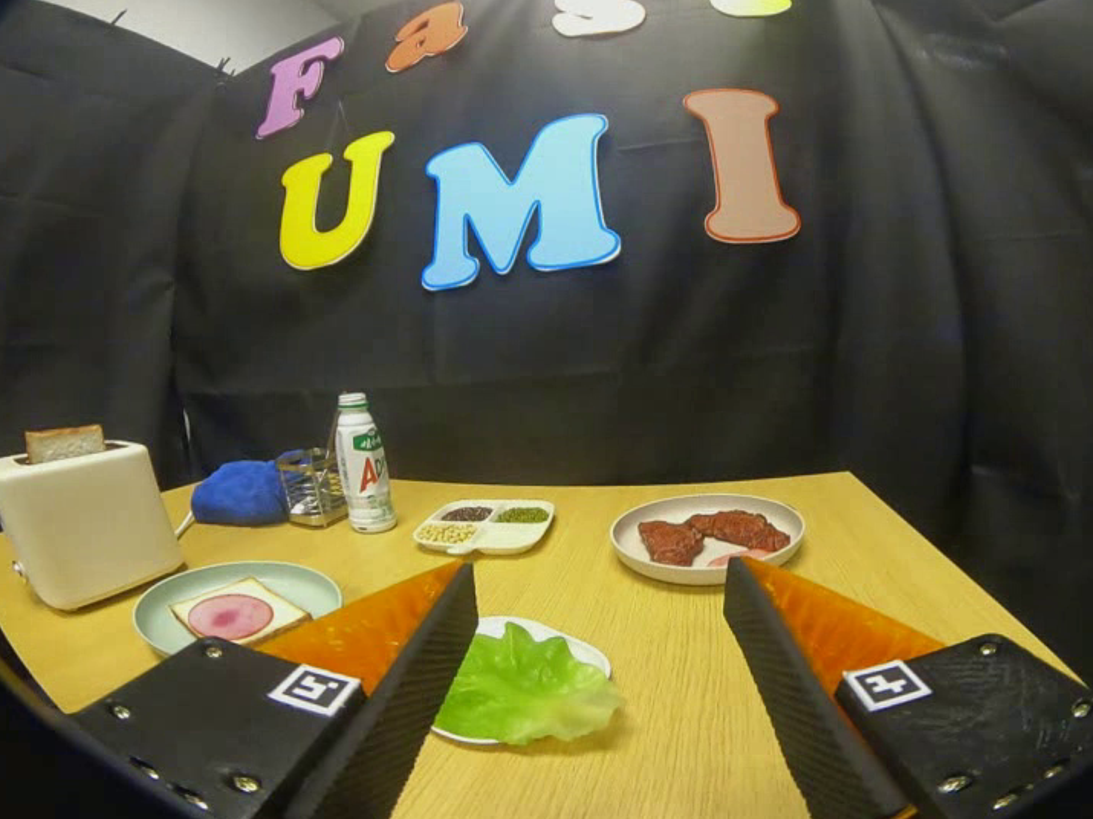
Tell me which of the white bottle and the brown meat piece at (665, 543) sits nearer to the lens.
brown meat piece
